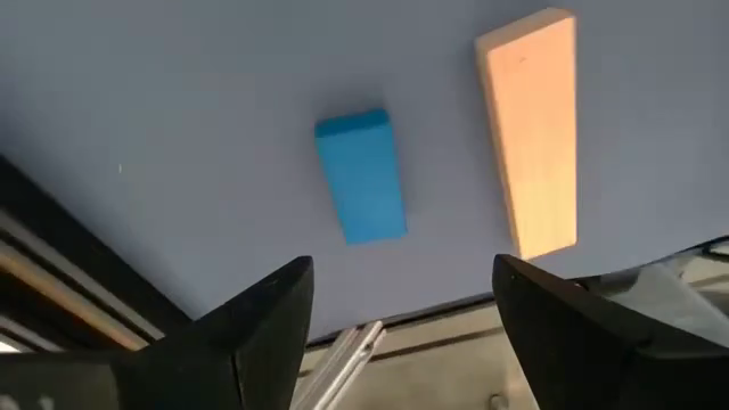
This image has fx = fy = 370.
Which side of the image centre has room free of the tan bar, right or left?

left

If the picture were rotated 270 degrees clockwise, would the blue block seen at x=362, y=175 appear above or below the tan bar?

below

